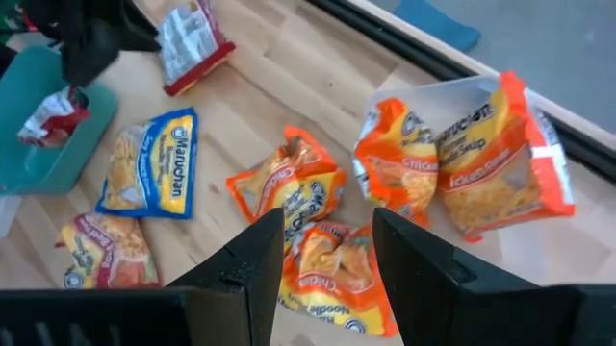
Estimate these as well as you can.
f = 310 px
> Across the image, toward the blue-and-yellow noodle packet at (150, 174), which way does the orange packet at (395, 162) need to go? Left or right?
left
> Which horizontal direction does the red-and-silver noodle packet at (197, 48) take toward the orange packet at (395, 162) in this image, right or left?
right
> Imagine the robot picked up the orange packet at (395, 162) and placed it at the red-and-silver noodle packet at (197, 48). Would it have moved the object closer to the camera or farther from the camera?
farther
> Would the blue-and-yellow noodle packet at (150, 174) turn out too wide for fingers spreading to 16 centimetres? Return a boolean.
false
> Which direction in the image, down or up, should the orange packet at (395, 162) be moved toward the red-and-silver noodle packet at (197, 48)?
up
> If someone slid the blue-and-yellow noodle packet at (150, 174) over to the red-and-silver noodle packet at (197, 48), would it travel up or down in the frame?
up
